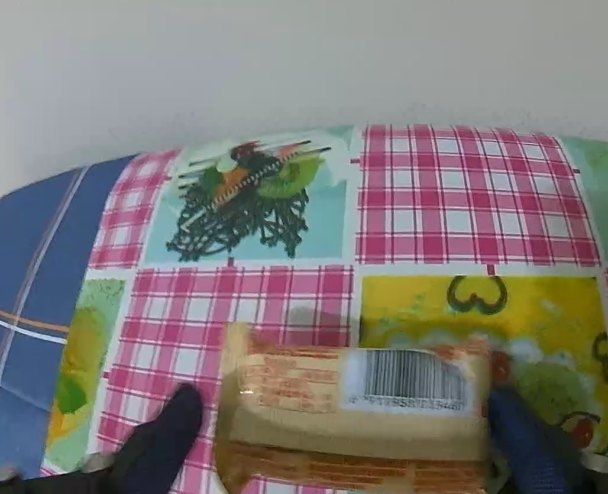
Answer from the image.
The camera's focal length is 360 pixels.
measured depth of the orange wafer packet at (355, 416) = 92 mm
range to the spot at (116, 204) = 224 mm
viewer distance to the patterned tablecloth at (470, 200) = 163 mm
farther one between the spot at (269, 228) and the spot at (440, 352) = the spot at (269, 228)
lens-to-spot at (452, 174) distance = 174 mm
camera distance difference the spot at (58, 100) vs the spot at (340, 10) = 76 mm
